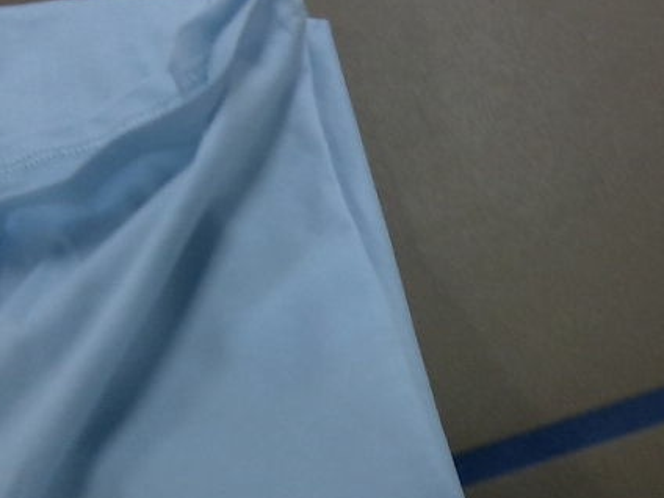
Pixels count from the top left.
The depth at the point at (389,104) is 27.0 cm.
The straight-line distance between the point at (259,465) and the point at (119,489) is 4.9 cm.
The vector from the point at (389,104) to the point at (221,395) has a length of 12.1 cm.
The Euclidean distance from the point at (179,151) to the point at (296,267) measures 6.5 cm.
Depth comparison of the point at (256,486) and the point at (179,151): the farther is the point at (179,151).
From where the picture was taken, the point at (259,465) is about 22.5 cm away.
The distance from the camera to the point at (119,489) is 23.7 cm.
Measured from the camera, the point at (221,395) is 23.7 cm away.
